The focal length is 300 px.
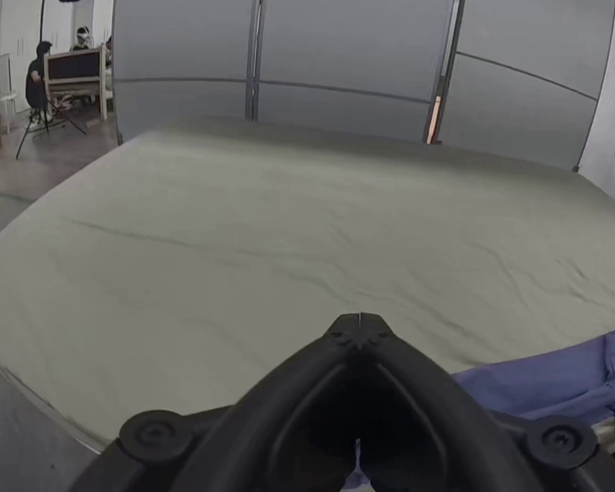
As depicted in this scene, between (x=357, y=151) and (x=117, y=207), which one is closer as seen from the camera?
(x=117, y=207)

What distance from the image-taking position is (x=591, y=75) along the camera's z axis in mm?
1020

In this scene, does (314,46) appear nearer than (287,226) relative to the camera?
No

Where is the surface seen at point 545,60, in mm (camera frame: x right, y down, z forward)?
(1342, -1021, 1058)

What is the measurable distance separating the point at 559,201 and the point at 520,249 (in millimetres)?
470

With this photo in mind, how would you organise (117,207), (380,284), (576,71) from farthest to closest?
(576,71) → (117,207) → (380,284)

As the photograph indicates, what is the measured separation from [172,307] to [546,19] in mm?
2060

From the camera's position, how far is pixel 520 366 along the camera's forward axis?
343 mm

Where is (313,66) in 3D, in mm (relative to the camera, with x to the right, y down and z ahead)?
(4, -904, 1314)

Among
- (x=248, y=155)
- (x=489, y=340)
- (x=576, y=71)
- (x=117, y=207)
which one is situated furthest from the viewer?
(x=576, y=71)

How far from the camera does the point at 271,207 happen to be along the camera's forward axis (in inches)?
25.00

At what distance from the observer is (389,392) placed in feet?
0.247

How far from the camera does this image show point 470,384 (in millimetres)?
334

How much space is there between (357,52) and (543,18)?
3.723ft

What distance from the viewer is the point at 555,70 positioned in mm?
1074

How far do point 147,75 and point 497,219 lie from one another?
1.887 meters

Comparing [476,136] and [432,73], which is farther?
[476,136]

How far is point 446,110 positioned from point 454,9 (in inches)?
22.41

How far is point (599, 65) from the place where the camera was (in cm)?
96.0

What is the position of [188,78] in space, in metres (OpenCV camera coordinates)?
(-0.709, -0.892, 1.402)

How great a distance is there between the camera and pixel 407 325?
41.6cm

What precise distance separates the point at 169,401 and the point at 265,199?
465 millimetres

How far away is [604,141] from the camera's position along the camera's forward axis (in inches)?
59.82
